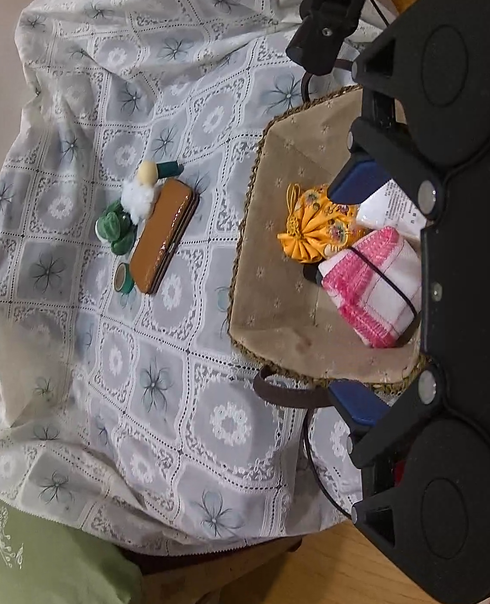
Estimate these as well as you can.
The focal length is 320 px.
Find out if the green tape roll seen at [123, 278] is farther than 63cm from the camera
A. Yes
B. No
B
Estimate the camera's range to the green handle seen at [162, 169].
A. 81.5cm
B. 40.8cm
B
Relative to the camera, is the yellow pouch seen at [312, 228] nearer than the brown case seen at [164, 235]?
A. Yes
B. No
A
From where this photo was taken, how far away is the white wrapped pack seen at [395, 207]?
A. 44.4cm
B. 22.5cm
B
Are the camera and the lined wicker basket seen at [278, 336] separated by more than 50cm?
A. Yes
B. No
B
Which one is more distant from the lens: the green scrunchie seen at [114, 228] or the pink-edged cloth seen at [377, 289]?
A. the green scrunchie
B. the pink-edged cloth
A
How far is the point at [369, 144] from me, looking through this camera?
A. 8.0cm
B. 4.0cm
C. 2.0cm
A
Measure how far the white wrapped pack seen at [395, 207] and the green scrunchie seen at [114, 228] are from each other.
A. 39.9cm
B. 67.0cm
A
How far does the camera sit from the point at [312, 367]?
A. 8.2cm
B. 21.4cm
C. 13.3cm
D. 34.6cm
B
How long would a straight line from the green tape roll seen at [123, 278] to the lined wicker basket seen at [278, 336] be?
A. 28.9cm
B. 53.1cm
A
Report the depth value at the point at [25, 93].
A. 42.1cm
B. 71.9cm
A
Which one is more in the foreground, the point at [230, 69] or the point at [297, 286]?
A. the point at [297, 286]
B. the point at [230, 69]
A
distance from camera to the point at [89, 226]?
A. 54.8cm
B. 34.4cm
A
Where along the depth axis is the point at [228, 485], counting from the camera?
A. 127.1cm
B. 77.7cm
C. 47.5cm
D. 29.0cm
D
